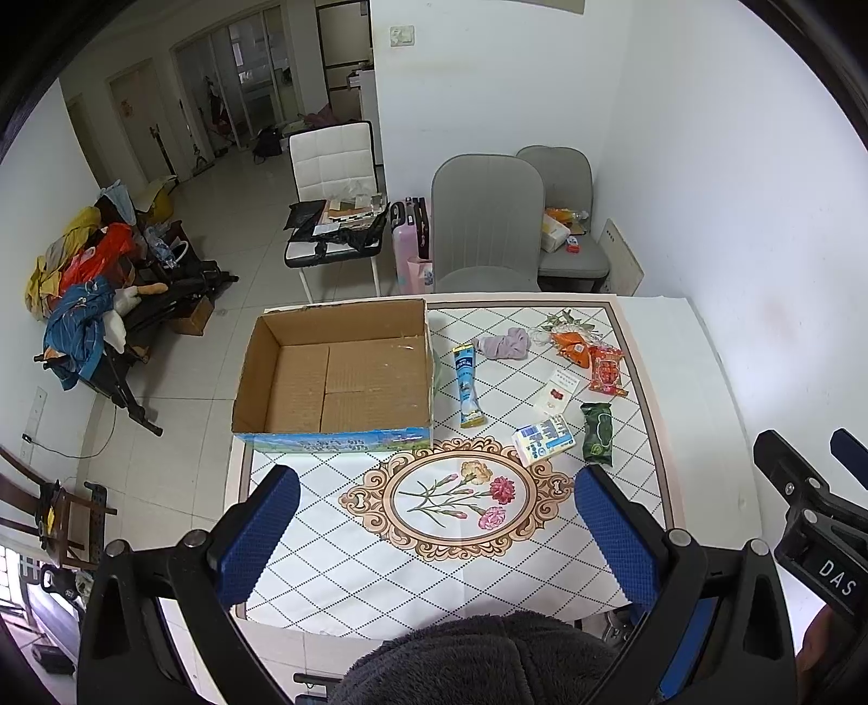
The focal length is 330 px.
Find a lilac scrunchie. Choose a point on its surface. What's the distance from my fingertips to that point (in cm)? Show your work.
Where the fingertips would meet: pixel (436, 455), depth: about 13.1 cm
Lilac scrunchie: pixel (505, 345), depth: about 68.3 cm
Forward = object depth - fingertip depth = 68.3 - 13.1 = 55.2 cm
Right of the fingertips: about 14.4 cm
Down from the fingertips: about -8.4 cm
Straight-line distance = sqrt(forward^2 + right^2 + down^2) = sqrt(55.2^2 + 14.4^2 + (-8.4)^2) = 57.7 cm
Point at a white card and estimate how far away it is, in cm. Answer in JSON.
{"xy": [559, 392], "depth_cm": 61.9}
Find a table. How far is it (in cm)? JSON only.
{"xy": [700, 380], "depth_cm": 63.7}
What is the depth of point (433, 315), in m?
0.728
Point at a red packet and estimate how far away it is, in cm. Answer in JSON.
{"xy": [606, 370], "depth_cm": 62.4}
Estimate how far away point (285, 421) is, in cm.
59.1
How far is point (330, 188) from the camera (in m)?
1.397
